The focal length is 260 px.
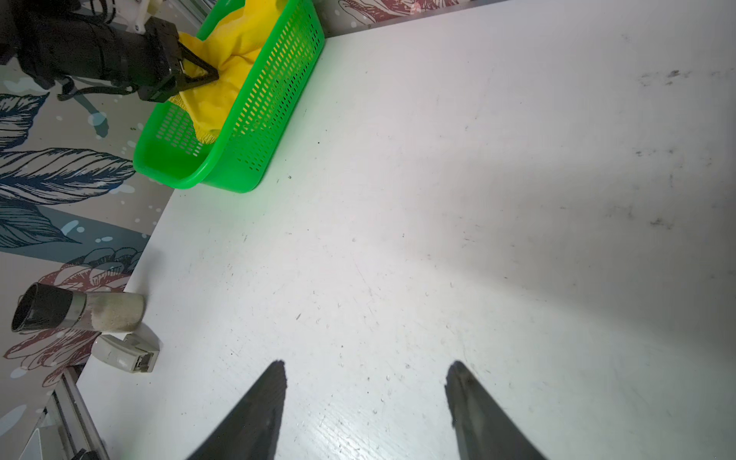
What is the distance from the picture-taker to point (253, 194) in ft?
1.370

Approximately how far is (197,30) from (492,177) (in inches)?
27.64

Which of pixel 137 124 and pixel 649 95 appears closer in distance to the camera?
pixel 649 95

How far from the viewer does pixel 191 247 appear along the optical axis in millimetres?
449

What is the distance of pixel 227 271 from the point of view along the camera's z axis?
38.6 cm

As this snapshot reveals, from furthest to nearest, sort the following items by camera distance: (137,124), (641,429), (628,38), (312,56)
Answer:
(137,124) → (312,56) → (628,38) → (641,429)

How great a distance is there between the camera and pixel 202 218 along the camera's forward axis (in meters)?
0.462

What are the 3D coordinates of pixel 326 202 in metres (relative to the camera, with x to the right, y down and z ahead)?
(-0.053, -0.029, 0.341)

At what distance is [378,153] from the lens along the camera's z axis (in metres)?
0.328

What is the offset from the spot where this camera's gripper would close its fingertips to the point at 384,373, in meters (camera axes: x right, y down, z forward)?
(0.017, 0.078, 0.147)

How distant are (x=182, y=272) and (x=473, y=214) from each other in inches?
18.19

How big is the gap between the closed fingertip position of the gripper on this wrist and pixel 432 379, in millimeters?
158

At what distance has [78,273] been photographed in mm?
498

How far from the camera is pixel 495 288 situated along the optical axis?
223 mm

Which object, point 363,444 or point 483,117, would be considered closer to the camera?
point 363,444

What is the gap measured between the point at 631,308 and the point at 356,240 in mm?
235

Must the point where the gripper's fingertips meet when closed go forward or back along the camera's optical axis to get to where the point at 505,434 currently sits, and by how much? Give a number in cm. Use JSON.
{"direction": "back", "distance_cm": 3.2}

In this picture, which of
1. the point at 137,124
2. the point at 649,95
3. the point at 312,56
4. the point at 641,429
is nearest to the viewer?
the point at 641,429

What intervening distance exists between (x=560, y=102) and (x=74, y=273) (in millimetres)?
810

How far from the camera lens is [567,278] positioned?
20.3cm

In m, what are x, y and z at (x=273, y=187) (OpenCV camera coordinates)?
(-0.144, -0.056, 0.400)

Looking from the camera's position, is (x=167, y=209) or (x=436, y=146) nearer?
(x=436, y=146)

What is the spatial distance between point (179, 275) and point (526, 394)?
19.74 inches

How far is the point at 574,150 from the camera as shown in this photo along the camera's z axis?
229mm

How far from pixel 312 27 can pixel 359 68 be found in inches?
4.19

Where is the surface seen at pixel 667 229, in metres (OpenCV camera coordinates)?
(0.217, 0.002, 0.186)

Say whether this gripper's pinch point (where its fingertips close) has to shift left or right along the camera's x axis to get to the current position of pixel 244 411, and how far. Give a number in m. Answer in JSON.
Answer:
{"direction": "left", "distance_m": 0.031}
